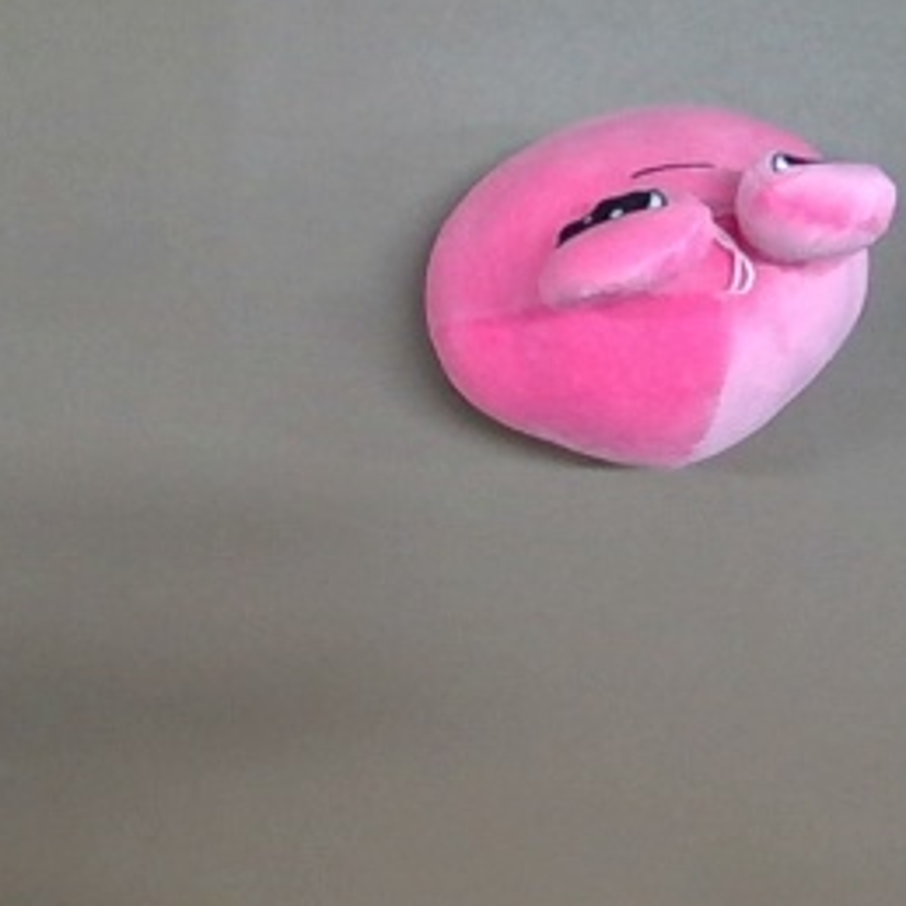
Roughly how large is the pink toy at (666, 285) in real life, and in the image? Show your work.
Physical size ≈ 17.2 cm
Edge pixels: (459, 203), (833, 352)
Size in pixels = √((833 − 459)² + (352 − 203)²) = 403 px
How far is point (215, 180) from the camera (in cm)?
63.5
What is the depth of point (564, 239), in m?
0.515
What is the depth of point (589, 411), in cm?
56.7
